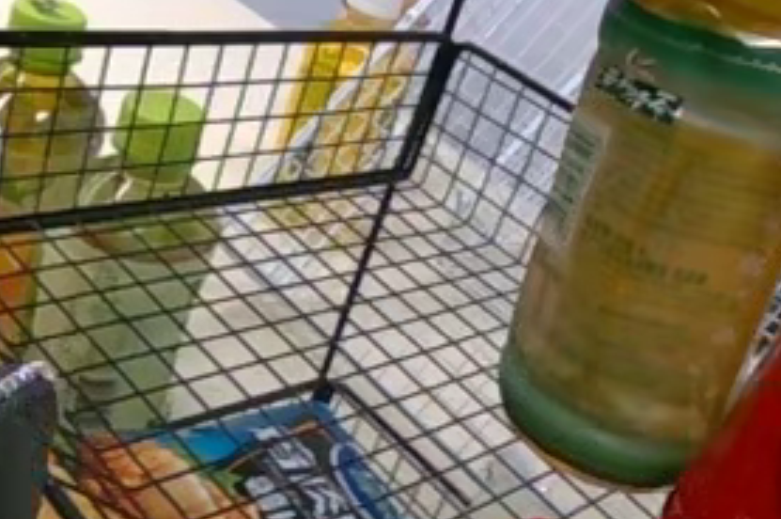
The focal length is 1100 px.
required jaw opening for the lime-green screw cap at (156, 122) ... 3.0 cm
depth of the lime-green screw cap at (156, 122) ... 39.3 cm
